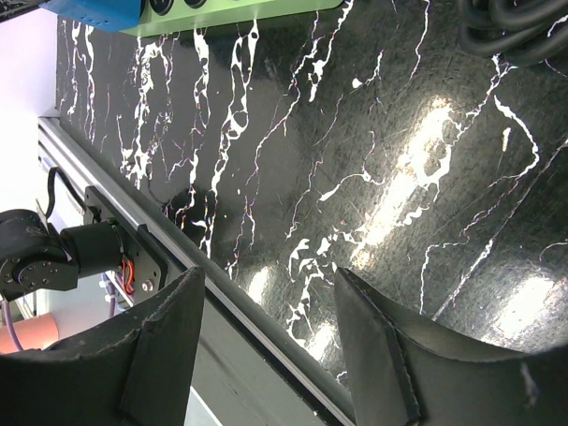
(1) The gripper tips — how far from the green power strip? Report lengths in inches. Round it. Just the number.
Solution: 9
